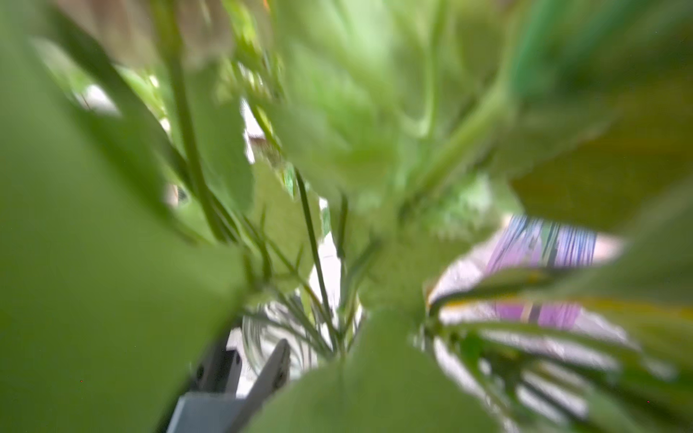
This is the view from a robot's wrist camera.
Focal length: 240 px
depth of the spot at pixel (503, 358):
7.9cm
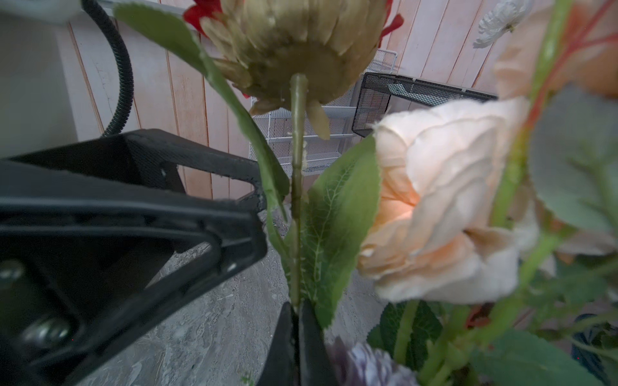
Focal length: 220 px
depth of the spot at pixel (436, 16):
49.1cm
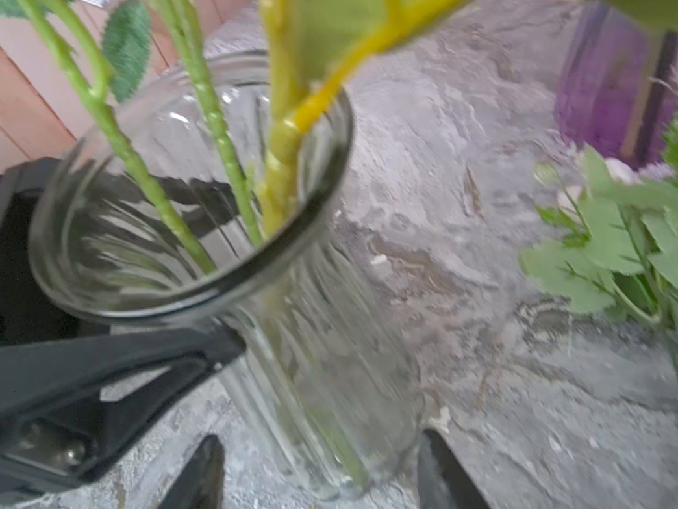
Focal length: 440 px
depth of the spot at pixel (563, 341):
28.6cm
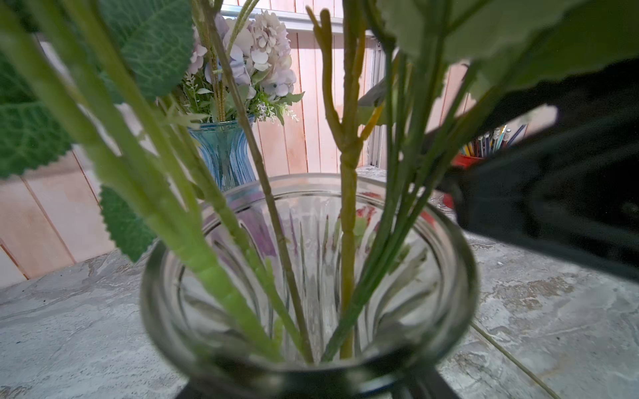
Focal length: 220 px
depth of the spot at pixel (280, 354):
7.2cm
